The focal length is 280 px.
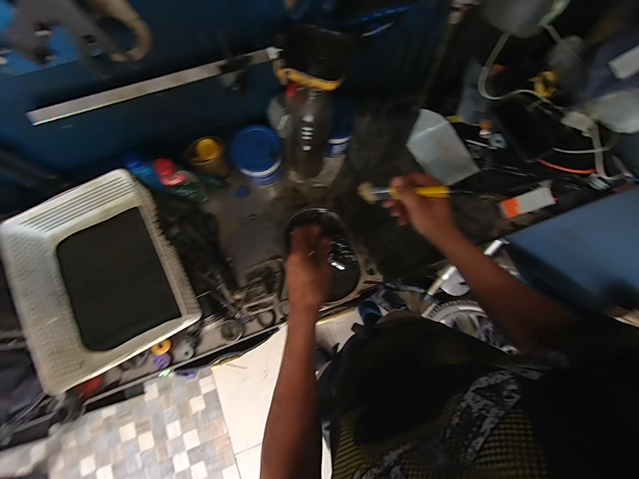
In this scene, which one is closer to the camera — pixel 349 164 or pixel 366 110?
pixel 366 110

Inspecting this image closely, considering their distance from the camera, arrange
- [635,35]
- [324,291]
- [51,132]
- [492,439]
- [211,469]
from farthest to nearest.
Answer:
[211,469], [635,35], [51,132], [324,291], [492,439]

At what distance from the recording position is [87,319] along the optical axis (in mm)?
526

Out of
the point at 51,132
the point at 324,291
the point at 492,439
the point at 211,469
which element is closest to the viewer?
the point at 492,439

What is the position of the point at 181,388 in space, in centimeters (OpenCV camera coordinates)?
(-65.0, 70.5, 130.7)

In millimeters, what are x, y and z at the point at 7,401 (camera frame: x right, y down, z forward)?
(-585, 305, 520)

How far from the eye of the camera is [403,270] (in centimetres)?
62.7

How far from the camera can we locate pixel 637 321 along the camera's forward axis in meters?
0.69

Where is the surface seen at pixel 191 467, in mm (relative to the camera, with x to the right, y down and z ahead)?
(-570, 1018, 1234)

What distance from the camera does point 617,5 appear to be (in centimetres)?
56.7

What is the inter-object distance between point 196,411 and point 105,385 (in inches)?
36.09

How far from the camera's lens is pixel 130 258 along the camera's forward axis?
1.781ft

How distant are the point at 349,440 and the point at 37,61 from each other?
0.58 meters

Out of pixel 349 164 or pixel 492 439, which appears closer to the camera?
pixel 492 439

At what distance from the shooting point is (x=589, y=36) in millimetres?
632

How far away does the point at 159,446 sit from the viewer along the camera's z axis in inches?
49.56

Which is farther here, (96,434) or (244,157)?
(96,434)

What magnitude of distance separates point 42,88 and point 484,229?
0.82 metres

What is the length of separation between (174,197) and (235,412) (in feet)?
3.92

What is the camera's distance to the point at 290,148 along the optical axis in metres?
0.59

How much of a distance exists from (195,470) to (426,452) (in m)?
1.47

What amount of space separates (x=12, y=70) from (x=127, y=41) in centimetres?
13.9

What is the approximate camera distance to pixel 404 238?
0.65 m
